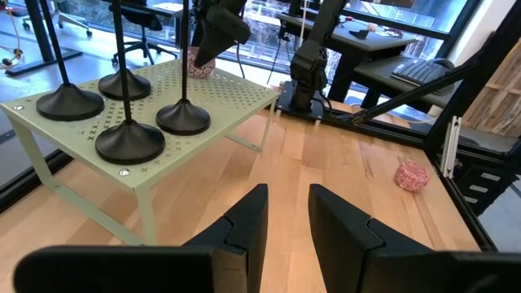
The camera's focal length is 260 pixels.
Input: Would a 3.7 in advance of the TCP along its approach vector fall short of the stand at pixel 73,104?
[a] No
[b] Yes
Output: b
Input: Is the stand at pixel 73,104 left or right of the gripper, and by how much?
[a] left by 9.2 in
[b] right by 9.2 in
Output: a
